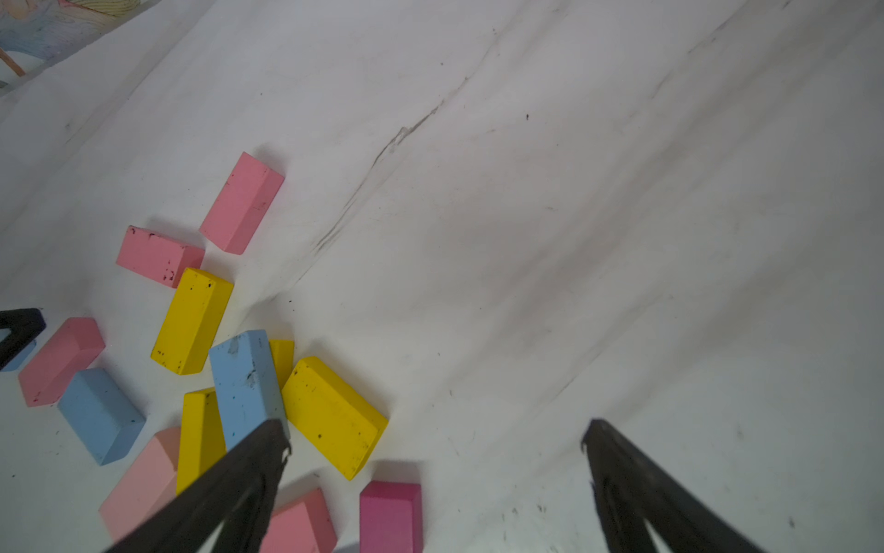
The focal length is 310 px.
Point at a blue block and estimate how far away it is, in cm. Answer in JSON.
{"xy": [96, 408], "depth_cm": 21.1}
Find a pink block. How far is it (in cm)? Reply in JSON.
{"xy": [253, 185], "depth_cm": 20.8}
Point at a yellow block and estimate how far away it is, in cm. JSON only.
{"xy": [336, 419], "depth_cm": 16.8}
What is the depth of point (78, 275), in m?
0.257
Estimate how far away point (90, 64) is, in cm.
29.7
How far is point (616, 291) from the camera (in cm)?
16.0
